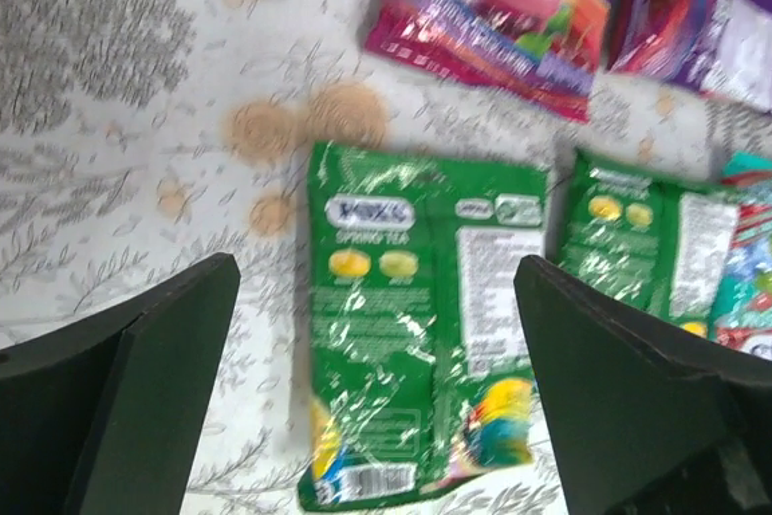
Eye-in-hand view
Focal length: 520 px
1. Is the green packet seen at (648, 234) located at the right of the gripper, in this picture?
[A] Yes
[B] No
[A]
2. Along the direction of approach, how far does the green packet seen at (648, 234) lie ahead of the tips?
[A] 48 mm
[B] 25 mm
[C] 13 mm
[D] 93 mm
[D]
